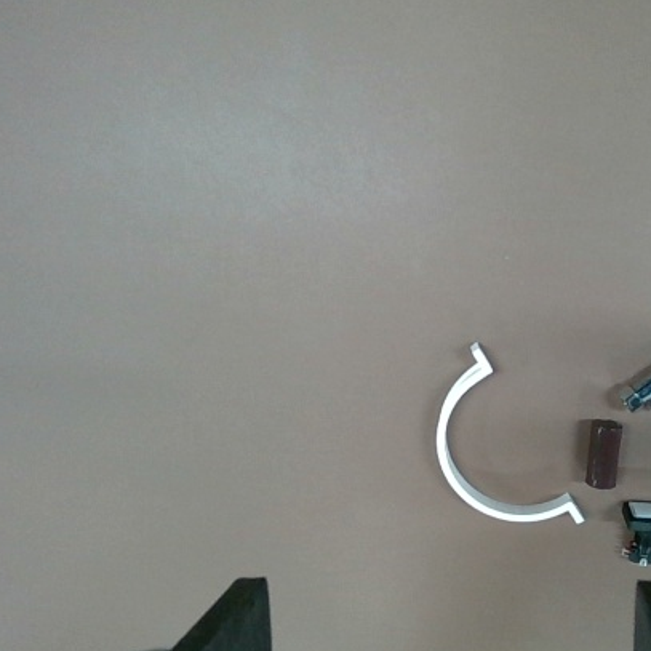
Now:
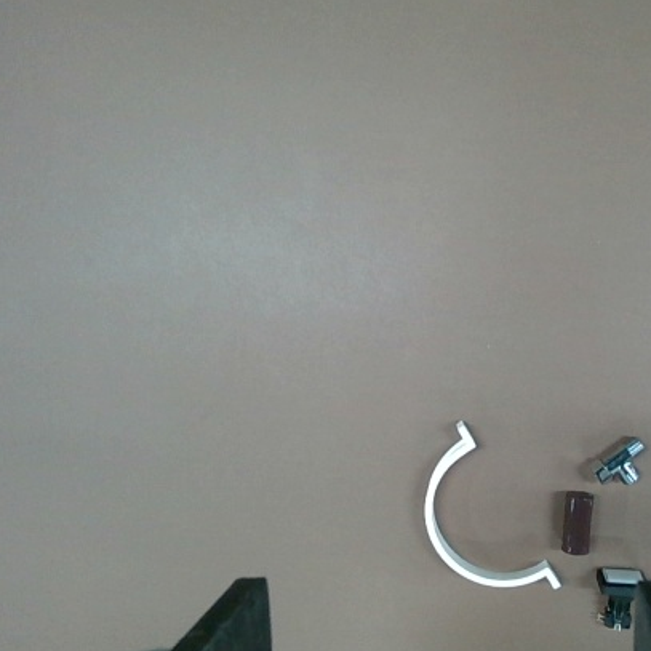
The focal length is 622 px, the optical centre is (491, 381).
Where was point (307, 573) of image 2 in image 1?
[312, 506]
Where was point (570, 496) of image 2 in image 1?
[596, 426]
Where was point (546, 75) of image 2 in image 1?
out of view
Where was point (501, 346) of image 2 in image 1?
[521, 257]
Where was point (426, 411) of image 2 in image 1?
[436, 332]
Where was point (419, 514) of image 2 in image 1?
[431, 445]
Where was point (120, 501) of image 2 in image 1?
[106, 431]
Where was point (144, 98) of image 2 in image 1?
out of view
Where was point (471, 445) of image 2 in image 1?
[487, 370]
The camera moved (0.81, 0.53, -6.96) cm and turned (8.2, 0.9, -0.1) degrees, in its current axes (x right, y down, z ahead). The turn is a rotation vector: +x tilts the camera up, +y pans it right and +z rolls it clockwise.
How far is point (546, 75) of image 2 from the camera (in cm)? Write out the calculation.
In image 1: out of view, so can't triangulate
Depth by eye ≈ 62.3 cm
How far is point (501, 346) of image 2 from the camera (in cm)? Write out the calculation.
In image 1: (521, 257)
Lens distortion: small
Without the rotation = (521, 257) rotated by (-8.2, -0.9, 0.1) degrees = (511, 348)
Disparity in x = 511 - 501 = 10 px
Pixels from centre = 511 - 491 = 20 px
Depth = (focal length × move right - pixels from centre × move ahead) / disparity = (622 × 0.81 - 20 × (-6.96)) / 10 = (503.82 - (-139.2)) / 10 = 643.02 / 10 = 64.3 cm
